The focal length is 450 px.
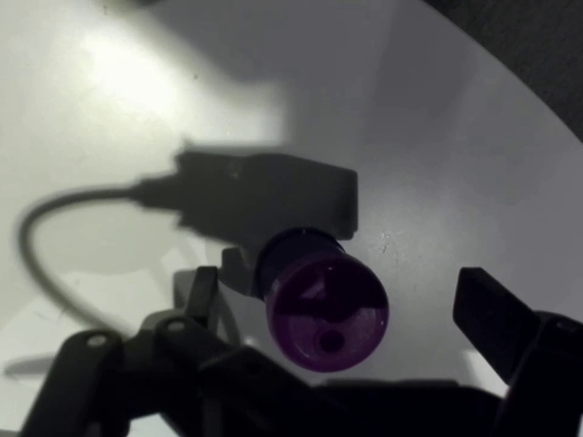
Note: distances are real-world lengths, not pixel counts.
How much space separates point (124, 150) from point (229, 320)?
0.316 ft

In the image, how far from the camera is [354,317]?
17.2cm

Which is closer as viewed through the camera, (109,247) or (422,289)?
(109,247)

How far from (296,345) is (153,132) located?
11.1 cm

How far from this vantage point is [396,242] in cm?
22.6

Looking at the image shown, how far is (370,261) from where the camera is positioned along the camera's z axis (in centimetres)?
22.5

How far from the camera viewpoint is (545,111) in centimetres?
22.2

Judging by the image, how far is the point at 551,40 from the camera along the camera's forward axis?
39.53 inches

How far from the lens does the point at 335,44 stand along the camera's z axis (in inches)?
7.89

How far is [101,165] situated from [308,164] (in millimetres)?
95

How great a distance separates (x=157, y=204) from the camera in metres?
0.202

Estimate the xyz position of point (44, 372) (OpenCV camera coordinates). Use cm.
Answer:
(-12.2, 7.6, 21.0)

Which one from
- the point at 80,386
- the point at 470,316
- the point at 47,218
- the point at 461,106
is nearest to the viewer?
the point at 80,386

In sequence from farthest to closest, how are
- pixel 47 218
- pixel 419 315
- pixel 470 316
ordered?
pixel 419 315, pixel 47 218, pixel 470 316

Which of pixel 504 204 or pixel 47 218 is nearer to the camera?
pixel 47 218

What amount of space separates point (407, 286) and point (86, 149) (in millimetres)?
168

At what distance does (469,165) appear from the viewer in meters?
0.223

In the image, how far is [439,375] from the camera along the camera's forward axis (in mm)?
246

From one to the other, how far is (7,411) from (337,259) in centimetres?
18.3

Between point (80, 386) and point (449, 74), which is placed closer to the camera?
point (80, 386)

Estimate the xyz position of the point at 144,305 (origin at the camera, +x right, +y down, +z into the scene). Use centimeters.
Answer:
(-7.1, 4.2, 21.1)

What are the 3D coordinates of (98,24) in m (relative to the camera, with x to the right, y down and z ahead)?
(-0.082, -0.082, 0.183)

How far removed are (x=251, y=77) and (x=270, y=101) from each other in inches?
0.52
